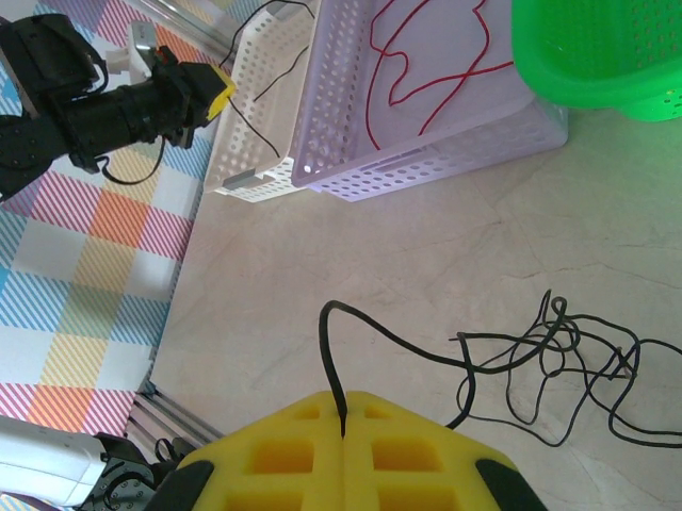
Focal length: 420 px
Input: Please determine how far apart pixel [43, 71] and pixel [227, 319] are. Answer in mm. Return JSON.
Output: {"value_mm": 373}
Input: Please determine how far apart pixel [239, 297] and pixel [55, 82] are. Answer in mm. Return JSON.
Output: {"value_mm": 340}
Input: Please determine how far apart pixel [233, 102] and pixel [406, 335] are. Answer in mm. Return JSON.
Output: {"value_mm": 465}
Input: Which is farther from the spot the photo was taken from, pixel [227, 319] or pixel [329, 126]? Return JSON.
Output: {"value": "pixel [227, 319]"}
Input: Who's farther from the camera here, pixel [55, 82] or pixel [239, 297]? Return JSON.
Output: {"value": "pixel [239, 297]"}
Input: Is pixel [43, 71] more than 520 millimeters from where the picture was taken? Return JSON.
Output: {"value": false}
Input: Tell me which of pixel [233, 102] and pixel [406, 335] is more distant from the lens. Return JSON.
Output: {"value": "pixel [233, 102]"}
